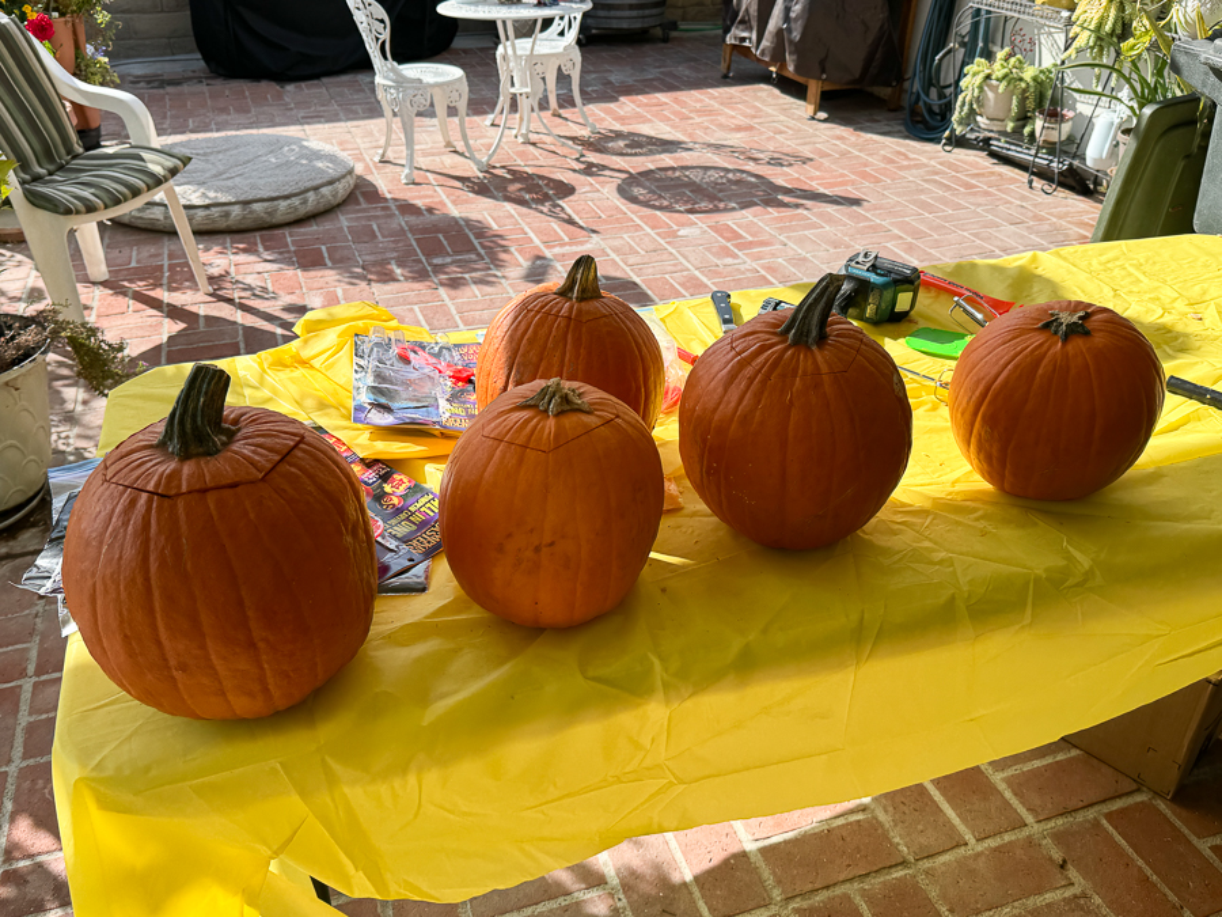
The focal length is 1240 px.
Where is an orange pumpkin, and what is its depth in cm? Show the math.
Location: (220, 560)
Opposite edges: (215, 367), (226, 717)
Size in pixels = √((226 - 215)² + (717 - 367)²) = 350 px
Physical size ≈ 33.6 cm
Distance = focal length · physical size / size in pixels = 1240 · 33.6 / 350 = 119.0 cm
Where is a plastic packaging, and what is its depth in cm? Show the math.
Location: (412, 382)
Opposite edges: (352, 371), (474, 393)
Size in pixels = √((474 - 352)² + (393 - 371)²) = 124 px
Physical size ≈ 16.6 cm
Distance = focal length · physical size / size in pixels = 1240 · 16.6 / 124 = 166.0 cm
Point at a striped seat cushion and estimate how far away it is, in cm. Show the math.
Location: (103, 180)
Opposite edges: (26, 199), (189, 156)
Size in pixels = √((189 - 26)² + (199 - 156)²) = 169 px
Physical size ≈ 40.0 cm
Distance = focal length · physical size / size in pixels = 1240 · 40.0 / 169 = 293.5 cm
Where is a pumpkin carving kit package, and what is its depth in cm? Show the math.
Location: (395, 520)
Opposite edges: (317, 424), (425, 590)
Size in pixels = √((425 - 317)² + (590 - 424)²) = 198 px
Physical size ≈ 23.1 cm
Distance = focal length · physical size / size in pixels = 1240 · 23.1 / 198 = 144.7 cm
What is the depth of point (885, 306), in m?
1.834
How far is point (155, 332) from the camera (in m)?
3.077
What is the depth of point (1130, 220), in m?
2.643
